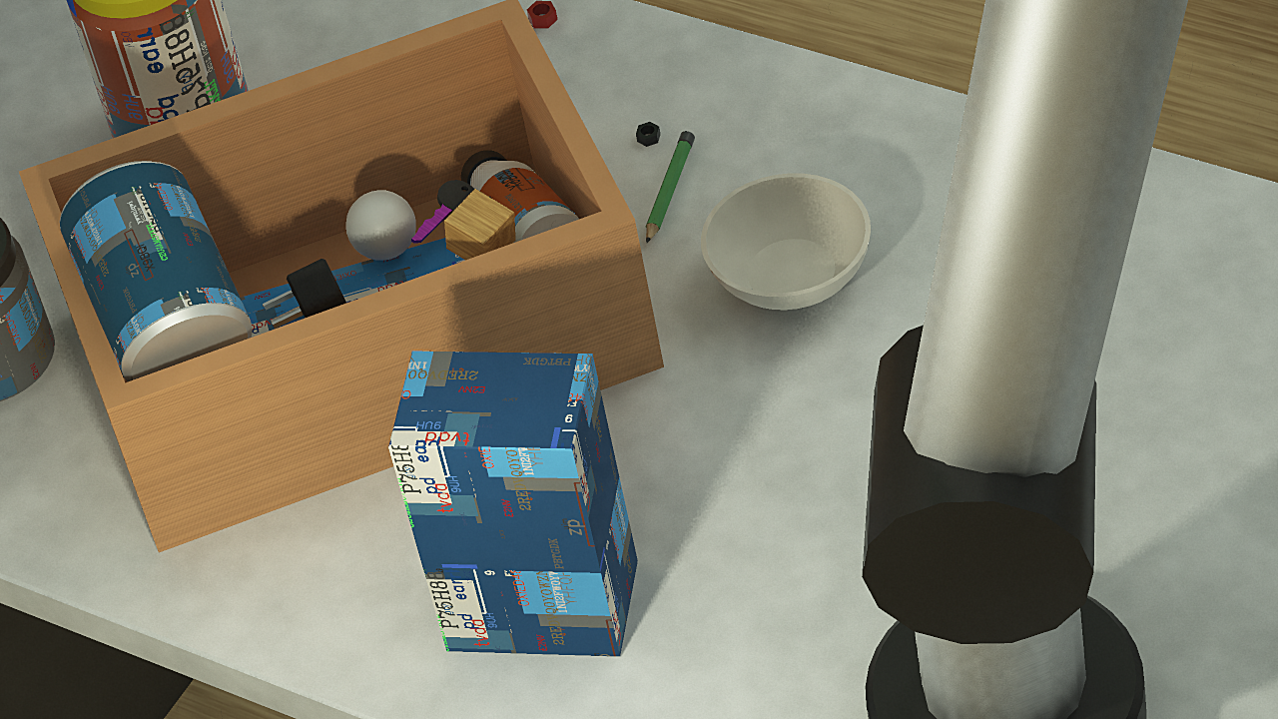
- How much distance separates the camera from the nut seen at x=539, y=10?
- approximately 236 cm
- What's the depth to the block seen at x=478, y=226?
- approximately 209 cm
- Checking: how far is the surface at x=146, y=417 from my camera right now?
- approximately 204 cm
- Depth to the can seen at x=151, y=268, please.
- approximately 204 cm
- From this vantage point, how far off is the surface at x=502, y=507?
- approximately 194 cm
- Checking: how far is the bowl seen at x=786, y=240 from my camera right now?
- approximately 220 cm
- What distance is the surface at x=377, y=442 from the camera at?
- approximately 211 cm
